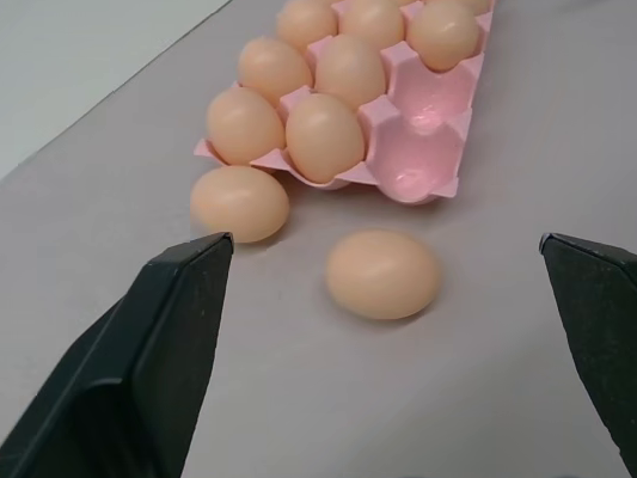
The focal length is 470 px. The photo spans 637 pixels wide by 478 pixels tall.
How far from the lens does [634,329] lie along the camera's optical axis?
7.0 centimetres

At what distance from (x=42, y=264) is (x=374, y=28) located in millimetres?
223

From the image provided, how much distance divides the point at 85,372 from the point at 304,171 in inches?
7.10

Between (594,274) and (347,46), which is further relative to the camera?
(347,46)

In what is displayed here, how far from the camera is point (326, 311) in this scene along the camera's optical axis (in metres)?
0.208

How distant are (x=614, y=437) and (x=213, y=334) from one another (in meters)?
0.071

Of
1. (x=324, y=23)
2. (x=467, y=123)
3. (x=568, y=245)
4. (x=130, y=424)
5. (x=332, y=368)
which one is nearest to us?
(x=130, y=424)

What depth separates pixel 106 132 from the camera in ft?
1.015

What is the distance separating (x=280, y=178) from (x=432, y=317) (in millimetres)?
116

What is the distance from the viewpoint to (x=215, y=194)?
22.1cm

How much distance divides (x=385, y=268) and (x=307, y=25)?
171mm

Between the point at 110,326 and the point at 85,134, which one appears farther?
the point at 85,134

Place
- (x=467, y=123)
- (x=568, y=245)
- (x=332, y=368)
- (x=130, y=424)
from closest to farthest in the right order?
(x=130, y=424) < (x=568, y=245) < (x=332, y=368) < (x=467, y=123)

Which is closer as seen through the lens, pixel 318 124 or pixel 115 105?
pixel 318 124

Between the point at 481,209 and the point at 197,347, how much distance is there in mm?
183

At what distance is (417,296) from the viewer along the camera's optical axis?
18.7cm

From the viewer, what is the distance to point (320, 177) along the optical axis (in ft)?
0.757

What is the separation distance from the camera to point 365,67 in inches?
9.66

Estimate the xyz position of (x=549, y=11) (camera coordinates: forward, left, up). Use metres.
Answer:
(0.321, -0.165, 0.164)

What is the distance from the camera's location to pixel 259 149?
0.239 metres

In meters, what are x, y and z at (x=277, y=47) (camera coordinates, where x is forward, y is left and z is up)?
(0.263, 0.023, 0.109)

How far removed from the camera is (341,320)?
0.204 metres

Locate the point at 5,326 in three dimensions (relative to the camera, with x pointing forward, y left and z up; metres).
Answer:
(0.232, 0.150, -0.042)
